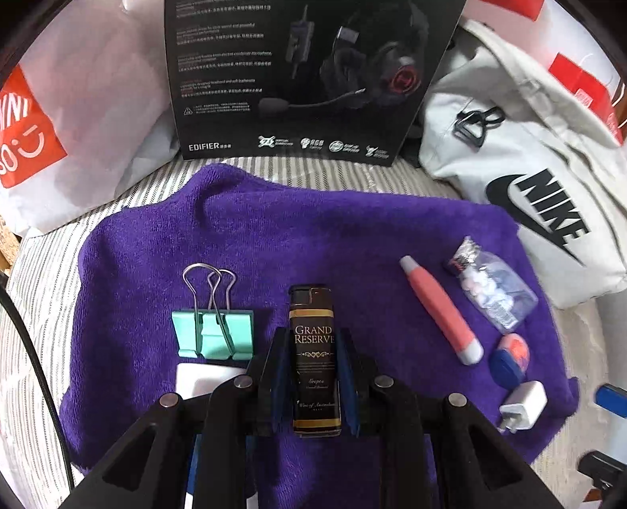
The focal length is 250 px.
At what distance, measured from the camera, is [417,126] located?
8.50 inches

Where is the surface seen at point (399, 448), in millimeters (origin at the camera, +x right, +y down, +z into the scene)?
(22, 49, 45)

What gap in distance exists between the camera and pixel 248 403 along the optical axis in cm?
6.7

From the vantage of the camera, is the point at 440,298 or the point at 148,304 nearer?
the point at 148,304

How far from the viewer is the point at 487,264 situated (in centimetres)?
14.0

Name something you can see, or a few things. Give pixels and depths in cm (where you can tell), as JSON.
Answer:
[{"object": "small Vaseline tub", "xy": [511, 359], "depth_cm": 11.6}, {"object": "black headset box", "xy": [308, 76], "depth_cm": 14.6}, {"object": "purple towel", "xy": [315, 234], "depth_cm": 15.0}, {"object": "teal binder clip", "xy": [213, 335], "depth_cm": 10.6}, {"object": "white charger", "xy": [522, 404]}, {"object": "clear pill bottle", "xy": [491, 291]}]

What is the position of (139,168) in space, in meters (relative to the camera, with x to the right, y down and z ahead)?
(-0.147, -0.076, 0.161)

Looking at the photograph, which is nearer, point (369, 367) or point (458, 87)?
point (369, 367)

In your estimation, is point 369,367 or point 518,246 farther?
point 518,246

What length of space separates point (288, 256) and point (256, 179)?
0.176ft

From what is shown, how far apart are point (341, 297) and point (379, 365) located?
0.150ft

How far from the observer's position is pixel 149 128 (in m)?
0.147

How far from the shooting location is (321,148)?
0.683 ft

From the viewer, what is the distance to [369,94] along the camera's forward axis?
16.2cm

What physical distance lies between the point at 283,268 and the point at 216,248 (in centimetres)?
4.1

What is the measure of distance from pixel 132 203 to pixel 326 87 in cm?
18.1

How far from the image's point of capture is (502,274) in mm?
134

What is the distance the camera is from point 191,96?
142 mm
